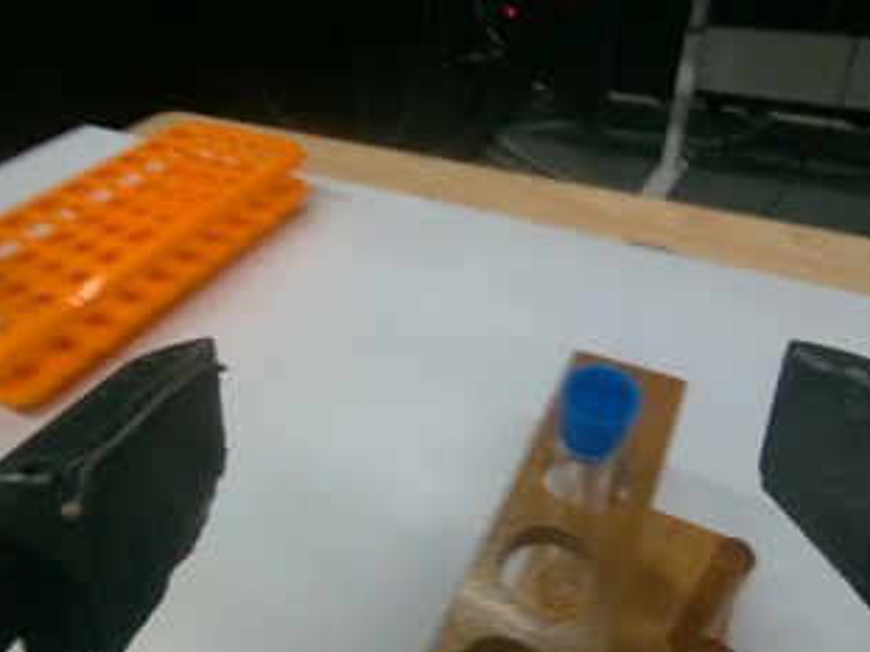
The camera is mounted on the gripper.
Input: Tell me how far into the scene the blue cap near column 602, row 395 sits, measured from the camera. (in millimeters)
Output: 128 mm.
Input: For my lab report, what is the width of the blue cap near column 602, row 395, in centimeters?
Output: 1.5 cm.
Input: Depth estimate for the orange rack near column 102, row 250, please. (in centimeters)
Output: 33.6 cm.
